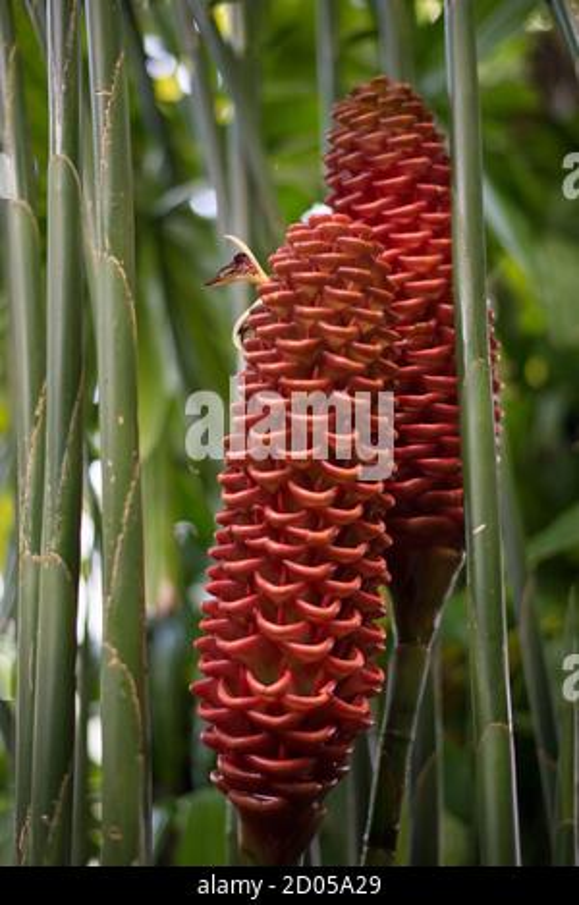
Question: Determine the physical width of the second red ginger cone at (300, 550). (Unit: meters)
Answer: 0.062 m

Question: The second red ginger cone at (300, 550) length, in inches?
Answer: 9.6 in

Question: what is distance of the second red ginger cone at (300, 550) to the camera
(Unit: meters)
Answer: 0.666 m

